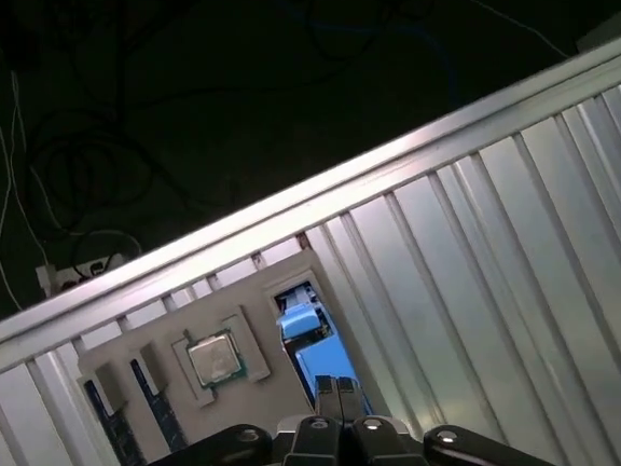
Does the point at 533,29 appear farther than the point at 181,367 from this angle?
Yes

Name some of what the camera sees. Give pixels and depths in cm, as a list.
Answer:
- grey parts holder (247, 290): 33.9 cm
- processor chip (214, 357): 32.4 cm
- disk (308, 339): 20.0 cm

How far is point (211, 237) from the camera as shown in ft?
1.13

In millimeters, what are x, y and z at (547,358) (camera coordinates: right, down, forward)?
(199, 106, 355)

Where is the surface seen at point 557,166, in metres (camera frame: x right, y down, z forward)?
(0.209, -0.056, 0.356)

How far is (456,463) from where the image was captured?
0.10 m

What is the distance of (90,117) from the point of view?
1155 mm

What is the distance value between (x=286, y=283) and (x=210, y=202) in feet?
2.89

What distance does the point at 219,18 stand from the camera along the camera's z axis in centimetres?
115.7

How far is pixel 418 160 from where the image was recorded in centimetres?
35.1

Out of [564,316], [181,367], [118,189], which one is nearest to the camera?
[181,367]

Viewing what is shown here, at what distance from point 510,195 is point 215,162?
3.043ft

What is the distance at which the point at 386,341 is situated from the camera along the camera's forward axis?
1.148ft

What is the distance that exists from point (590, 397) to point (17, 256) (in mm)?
1320

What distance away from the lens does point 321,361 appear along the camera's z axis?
0.649 ft

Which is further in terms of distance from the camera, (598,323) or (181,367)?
(598,323)

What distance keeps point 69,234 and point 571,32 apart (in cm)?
153.0

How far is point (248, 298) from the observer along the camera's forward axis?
33.7 centimetres
